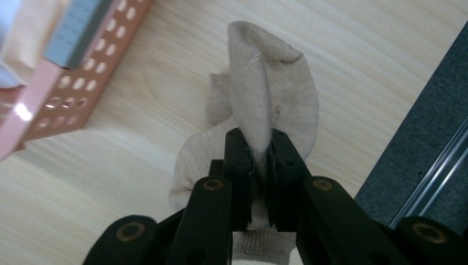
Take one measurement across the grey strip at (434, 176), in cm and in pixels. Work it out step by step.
Actual size ~ 9.1 cm
Edges: (427, 171), (445, 184)
Size in the image = sqrt((445 - 427)**2 + (184 - 171)**2) = 22 px
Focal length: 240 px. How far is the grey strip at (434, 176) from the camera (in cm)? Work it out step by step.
Depth = focal length * actual size / size in the image = 240 * 9.1 / 22 = 99.3 cm
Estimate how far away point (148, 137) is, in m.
0.20
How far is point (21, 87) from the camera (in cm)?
18.3
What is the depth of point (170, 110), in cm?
20.3
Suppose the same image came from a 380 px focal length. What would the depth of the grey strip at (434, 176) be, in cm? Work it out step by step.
Depth = focal length * actual size / size in the image = 380 * 9.1 / 22 = 157.2 cm
